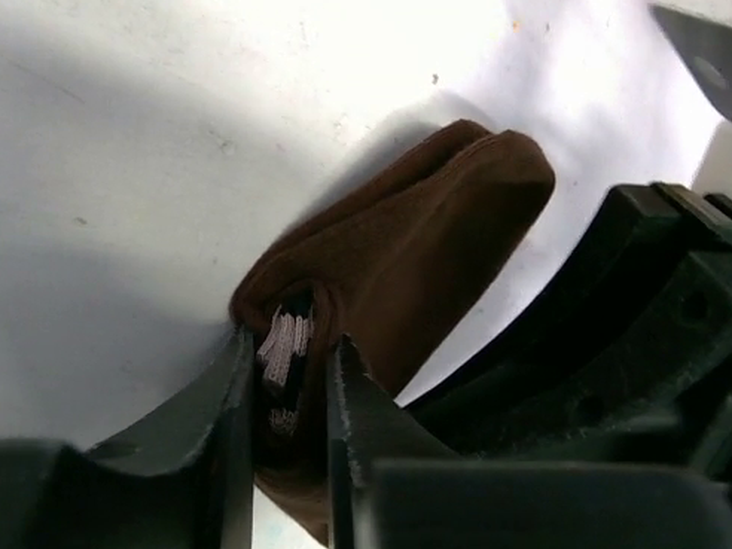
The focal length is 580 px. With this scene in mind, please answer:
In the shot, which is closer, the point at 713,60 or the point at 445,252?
the point at 713,60

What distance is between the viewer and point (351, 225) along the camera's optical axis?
0.510ft

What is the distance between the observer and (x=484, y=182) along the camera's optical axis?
0.600ft

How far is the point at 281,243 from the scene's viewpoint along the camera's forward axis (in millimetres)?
151

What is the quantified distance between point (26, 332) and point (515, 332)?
0.421 feet

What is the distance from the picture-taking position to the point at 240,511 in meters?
0.097

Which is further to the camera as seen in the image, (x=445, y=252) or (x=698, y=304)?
(x=445, y=252)

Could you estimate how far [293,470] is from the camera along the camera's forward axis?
0.457 ft

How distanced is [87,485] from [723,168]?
6.75 inches

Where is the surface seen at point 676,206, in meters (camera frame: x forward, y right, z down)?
(0.155, 0.079, -0.018)

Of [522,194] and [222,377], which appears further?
[522,194]

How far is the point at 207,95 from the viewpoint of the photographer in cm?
12.2

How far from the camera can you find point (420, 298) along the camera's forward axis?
189 mm

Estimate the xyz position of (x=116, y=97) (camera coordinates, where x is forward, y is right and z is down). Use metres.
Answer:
(0.108, -0.048, -0.034)

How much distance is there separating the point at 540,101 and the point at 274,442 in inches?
6.45

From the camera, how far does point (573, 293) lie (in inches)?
6.46

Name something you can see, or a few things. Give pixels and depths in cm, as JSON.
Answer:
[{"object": "dark brown sock", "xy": [420, 243], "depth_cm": 17.8}]

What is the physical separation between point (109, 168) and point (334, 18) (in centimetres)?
6.6
